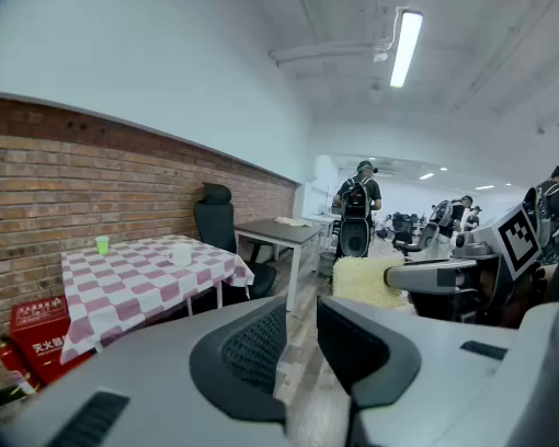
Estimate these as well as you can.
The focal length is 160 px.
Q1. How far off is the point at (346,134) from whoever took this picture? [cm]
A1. Close to 287.8 cm.

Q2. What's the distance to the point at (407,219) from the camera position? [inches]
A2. Somewhere near 134.3 in.

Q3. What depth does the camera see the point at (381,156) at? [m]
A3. I'd say 2.661 m.

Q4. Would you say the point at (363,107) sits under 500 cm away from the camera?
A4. yes

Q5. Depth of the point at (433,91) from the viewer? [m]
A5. Close to 1.592 m.

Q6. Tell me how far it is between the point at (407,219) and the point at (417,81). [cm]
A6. Around 305.5 cm, point to point.

